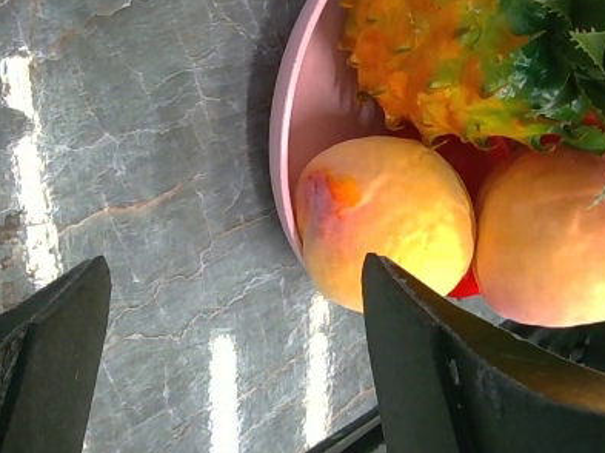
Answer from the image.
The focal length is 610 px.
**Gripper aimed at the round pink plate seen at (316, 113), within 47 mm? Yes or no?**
No

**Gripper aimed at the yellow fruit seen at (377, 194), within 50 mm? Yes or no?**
No

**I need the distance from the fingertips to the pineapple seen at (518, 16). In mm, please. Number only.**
126

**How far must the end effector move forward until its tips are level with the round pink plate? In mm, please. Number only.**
120

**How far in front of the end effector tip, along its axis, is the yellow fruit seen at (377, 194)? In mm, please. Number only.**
67

